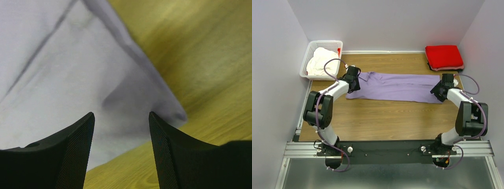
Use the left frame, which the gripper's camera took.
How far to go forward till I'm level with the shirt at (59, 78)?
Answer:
Roughly 1.6in ahead of the tips.
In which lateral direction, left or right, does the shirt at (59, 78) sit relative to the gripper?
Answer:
Left, judging by the image.
